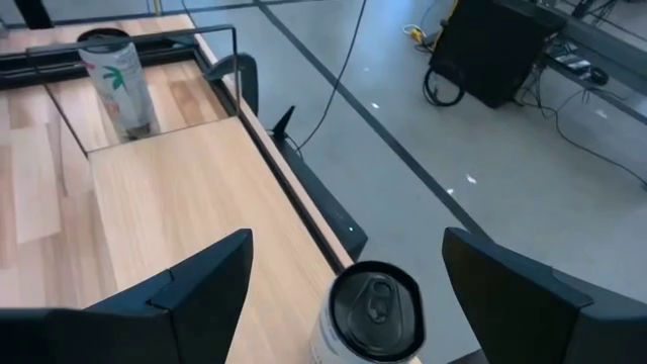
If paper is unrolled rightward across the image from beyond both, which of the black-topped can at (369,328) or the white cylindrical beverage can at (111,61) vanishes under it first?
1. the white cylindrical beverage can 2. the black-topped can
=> 1
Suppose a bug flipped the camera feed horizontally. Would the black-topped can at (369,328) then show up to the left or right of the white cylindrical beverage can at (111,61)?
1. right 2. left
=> 2
